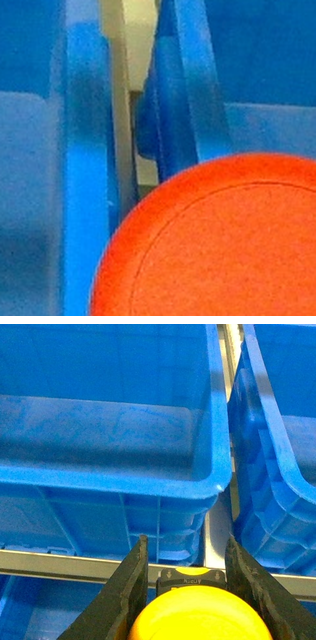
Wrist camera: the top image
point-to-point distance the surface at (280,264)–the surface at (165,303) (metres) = 0.012
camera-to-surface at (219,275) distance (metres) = 0.067
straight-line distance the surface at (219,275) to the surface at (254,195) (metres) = 0.010
